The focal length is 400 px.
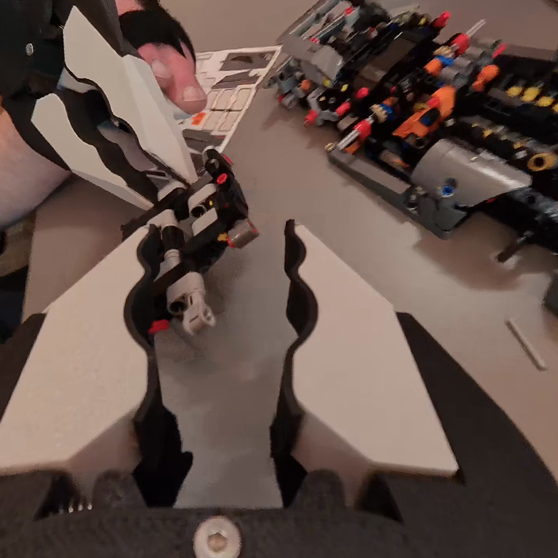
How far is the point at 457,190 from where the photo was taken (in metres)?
0.20

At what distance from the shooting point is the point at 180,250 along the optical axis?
144mm

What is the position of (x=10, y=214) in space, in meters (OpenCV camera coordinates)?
(-0.287, -0.069, 0.385)

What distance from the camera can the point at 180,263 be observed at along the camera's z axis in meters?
0.14

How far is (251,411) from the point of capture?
22.7 cm

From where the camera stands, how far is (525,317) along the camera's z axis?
0.682 feet

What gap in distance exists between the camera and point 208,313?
5.03 inches

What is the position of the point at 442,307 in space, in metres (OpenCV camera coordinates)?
(0.080, 0.014, 0.221)

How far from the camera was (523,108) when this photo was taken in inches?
8.39

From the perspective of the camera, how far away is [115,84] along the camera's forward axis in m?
0.17

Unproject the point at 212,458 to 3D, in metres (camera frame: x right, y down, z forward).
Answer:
(-0.040, 0.099, 0.222)

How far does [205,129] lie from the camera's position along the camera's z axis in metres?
0.35
